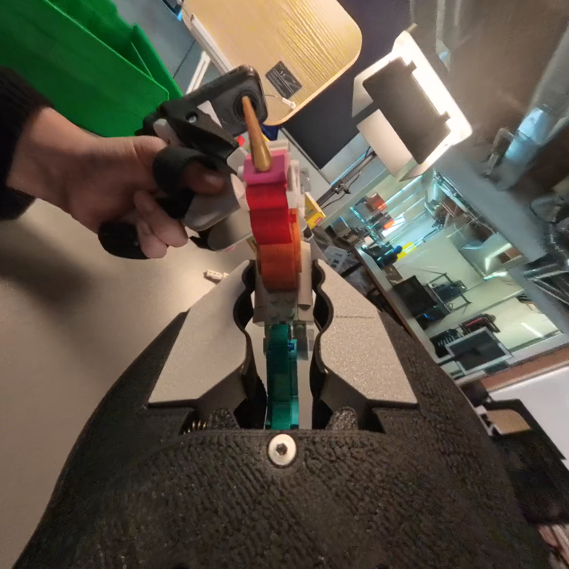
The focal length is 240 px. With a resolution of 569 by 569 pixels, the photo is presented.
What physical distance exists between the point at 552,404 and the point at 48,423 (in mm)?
7425

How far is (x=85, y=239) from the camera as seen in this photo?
218 mm

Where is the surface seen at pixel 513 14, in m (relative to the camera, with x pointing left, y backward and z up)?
(-2.230, -2.326, 2.626)

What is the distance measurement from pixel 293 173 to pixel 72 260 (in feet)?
0.690

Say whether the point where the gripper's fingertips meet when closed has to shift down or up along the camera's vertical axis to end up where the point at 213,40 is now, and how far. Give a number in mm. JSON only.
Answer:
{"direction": "up", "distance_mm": 469}

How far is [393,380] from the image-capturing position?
2.69 inches

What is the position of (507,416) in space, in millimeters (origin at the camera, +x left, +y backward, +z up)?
(-1746, -1872, -1035)

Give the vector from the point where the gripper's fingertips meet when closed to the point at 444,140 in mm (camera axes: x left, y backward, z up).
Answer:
(-294, -285, 250)

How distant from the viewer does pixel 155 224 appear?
17.1 cm

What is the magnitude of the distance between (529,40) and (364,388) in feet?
13.733

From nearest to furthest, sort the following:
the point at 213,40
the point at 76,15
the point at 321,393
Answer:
the point at 321,393, the point at 76,15, the point at 213,40

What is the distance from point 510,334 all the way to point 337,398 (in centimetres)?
675.6

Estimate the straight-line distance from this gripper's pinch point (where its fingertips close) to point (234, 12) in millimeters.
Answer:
612

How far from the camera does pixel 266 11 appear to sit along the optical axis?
0.456 m

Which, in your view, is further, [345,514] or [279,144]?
[279,144]

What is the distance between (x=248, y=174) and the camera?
87mm

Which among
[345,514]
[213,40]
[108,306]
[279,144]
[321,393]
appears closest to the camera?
[345,514]

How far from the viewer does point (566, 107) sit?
2.041 metres

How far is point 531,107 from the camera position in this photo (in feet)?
7.640

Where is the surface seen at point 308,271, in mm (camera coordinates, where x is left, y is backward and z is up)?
(-13, -128, 7)

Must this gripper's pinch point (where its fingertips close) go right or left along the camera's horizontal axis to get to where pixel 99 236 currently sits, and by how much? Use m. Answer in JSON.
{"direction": "left", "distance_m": 0.134}

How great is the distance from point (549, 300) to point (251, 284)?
625.8cm

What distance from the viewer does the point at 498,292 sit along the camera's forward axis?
16.180 ft

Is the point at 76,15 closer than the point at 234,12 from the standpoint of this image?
Yes

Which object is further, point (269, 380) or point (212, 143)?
point (212, 143)

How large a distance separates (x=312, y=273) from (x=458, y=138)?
498mm

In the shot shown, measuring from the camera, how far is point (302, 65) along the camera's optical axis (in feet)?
1.457
